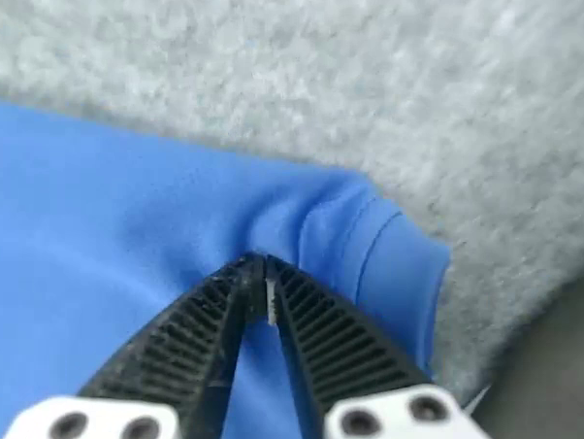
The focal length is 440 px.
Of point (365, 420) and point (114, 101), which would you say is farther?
point (114, 101)

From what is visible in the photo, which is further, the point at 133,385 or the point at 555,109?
the point at 555,109

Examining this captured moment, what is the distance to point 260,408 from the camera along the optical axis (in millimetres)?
135

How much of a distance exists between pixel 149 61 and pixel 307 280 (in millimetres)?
68

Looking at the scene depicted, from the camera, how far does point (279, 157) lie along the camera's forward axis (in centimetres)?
11.8

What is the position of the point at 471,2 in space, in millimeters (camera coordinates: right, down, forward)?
(45, -54, 109)

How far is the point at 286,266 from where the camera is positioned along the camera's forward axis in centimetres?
12.0

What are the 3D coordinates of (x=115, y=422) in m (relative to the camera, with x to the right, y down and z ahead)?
(-0.029, 0.033, 0.073)

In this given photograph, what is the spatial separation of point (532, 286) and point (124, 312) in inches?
4.68

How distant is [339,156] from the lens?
119 mm

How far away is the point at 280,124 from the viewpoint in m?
0.116

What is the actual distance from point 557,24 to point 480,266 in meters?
0.067

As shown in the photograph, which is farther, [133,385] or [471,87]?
[471,87]

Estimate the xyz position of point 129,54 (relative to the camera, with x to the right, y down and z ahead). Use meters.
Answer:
(-0.040, -0.041, 0.109)

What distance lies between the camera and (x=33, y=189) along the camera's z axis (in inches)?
4.43

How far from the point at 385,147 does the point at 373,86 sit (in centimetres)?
1.6

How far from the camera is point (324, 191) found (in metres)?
0.118

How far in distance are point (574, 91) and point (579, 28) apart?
0.016 metres

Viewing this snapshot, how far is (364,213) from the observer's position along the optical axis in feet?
0.389

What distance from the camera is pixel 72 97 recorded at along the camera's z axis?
11.2cm
